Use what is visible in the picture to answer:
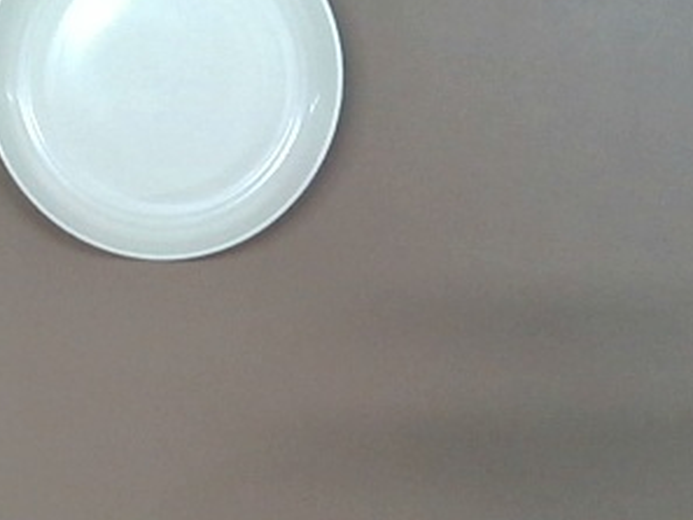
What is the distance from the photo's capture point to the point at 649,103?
0.564 m

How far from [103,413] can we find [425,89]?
275 millimetres

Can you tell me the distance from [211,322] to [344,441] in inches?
4.52

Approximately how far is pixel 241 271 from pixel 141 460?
0.451 feet

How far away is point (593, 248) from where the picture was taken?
1.889 ft

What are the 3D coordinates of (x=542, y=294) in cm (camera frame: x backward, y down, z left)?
(-57.6, 2.2, -11.6)

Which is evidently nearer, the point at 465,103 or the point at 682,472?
the point at 465,103

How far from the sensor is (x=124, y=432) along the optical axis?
21.65 inches

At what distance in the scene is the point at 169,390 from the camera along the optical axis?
54.9cm

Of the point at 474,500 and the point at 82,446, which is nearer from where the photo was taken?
the point at 82,446

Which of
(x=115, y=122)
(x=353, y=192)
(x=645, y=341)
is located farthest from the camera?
(x=645, y=341)

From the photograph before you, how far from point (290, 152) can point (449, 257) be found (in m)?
0.118

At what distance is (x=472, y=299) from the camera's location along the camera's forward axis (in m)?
0.569

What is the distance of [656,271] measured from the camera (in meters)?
0.585

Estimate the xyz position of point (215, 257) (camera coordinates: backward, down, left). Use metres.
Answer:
(-0.538, -0.001, 0.079)

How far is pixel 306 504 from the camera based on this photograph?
1.898ft

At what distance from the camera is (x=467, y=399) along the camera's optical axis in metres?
0.582

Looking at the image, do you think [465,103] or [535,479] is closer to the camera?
[465,103]

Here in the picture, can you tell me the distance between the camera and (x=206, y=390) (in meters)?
0.553

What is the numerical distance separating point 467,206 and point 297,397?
0.508 ft

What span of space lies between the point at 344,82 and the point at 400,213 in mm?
84

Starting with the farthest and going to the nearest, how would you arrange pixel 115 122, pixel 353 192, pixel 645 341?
1. pixel 645 341
2. pixel 353 192
3. pixel 115 122

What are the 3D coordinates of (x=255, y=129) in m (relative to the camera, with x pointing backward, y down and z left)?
(-0.522, -0.075, 0.053)
